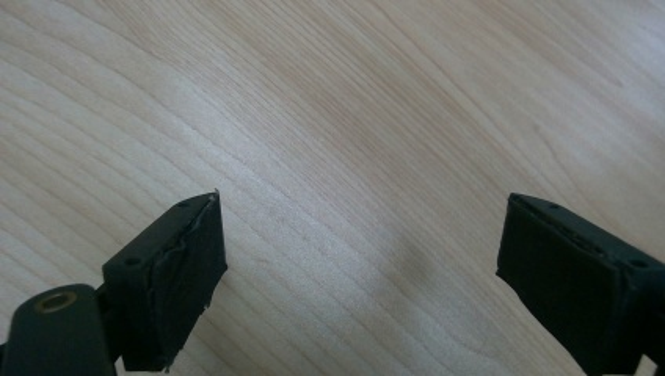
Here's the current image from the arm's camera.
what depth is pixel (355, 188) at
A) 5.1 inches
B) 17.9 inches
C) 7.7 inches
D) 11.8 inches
A) 5.1 inches

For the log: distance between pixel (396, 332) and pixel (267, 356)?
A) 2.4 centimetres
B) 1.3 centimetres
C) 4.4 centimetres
C) 4.4 centimetres

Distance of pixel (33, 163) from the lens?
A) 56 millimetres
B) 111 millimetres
B) 111 millimetres

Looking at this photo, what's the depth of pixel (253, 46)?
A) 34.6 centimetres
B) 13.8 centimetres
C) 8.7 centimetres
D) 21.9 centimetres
B) 13.8 centimetres

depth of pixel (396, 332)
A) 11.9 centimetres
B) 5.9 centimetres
A) 11.9 centimetres

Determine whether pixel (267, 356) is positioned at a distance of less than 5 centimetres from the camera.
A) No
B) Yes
A) No

